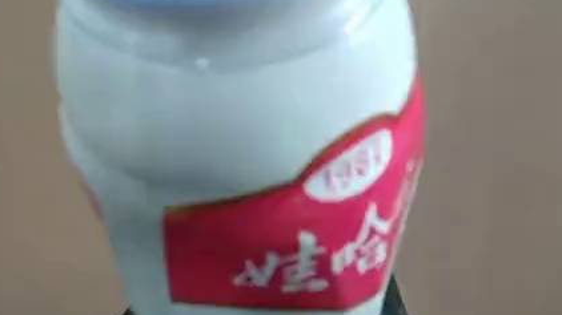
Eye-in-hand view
In the wrist camera's image, what's the vertical gap between the drink bottle at pixel [235, 106] and the gripper's pointing direction? I need it in mm. Reply in plain English. -> That's 65 mm up, gripper frame.
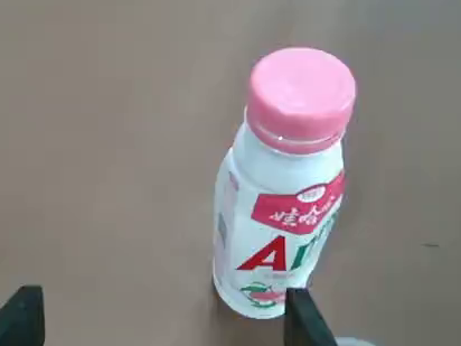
In the wrist camera's image, what's the vertical gap between the bottle at pixel [276, 228] and the gripper's pointing direction? I need it in mm. Reply in plain English. -> That's 10 mm up, gripper frame.
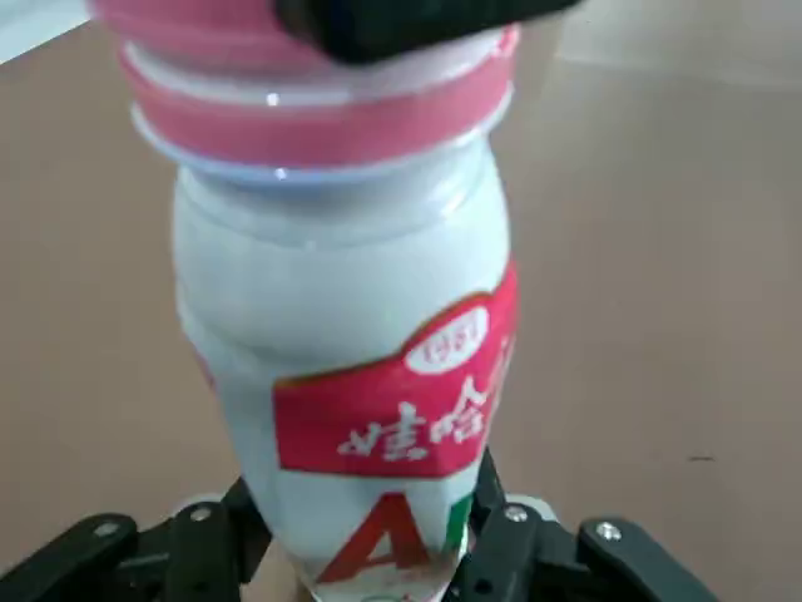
In the wrist camera's image, what's the vertical gap between the pink-red label at pixel [401, 401] and the gripper's pointing direction? I need it in mm. Reply in plain English. -> That's 50 mm up, gripper frame.
